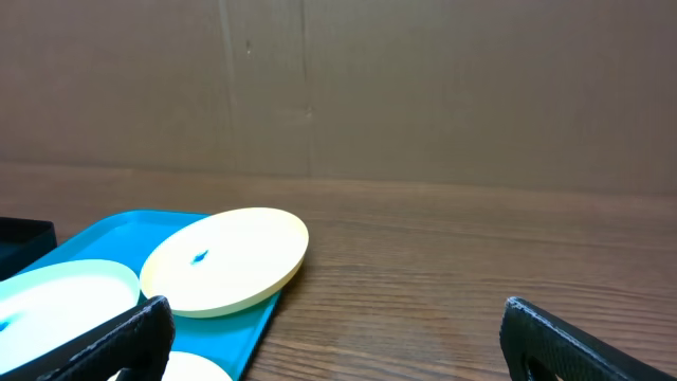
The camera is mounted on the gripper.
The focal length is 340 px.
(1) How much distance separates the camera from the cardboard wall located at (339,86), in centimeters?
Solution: The cardboard wall located at (339,86) sits about 58cm away.
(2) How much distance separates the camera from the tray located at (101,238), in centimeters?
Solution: The tray located at (101,238) sits about 47cm away.
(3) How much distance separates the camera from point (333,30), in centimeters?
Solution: Point (333,30) sits about 54cm away.
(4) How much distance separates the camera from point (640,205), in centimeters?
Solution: Point (640,205) sits about 52cm away.
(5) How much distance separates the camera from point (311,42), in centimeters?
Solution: Point (311,42) sits about 56cm away.
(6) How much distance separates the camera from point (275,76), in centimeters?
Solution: Point (275,76) sits about 59cm away.
